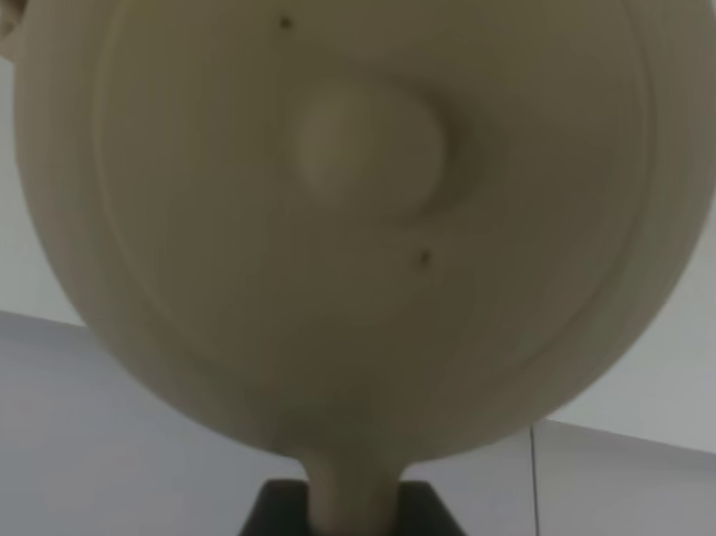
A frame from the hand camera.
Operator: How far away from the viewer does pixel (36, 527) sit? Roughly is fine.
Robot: 40 centimetres.
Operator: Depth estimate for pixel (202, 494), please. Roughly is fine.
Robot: 42 centimetres.
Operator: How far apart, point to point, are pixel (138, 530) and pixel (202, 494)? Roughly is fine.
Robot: 3 centimetres.
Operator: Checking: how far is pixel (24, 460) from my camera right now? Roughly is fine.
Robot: 39 centimetres.
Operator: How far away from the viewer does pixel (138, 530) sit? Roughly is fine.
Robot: 42 centimetres.
